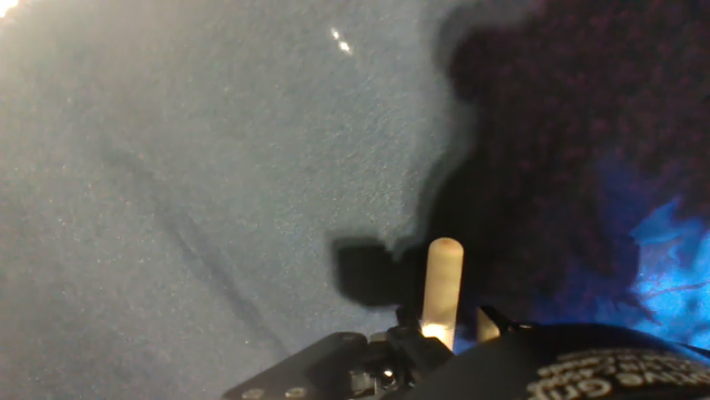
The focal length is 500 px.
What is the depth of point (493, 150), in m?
0.212
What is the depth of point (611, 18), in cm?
19.3
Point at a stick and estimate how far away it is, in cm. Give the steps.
Location: (445, 262)
Endpoints: (425, 291), (458, 294)
Span in the image = √((458 − 425)² + (294 − 291)²) = 33 px
True span ≈ 1.5 cm
Distance from the camera = focal length × true span ÷ span in the image = 500 × 1.5 ÷ 33 = 22.7 cm
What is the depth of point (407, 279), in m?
0.233
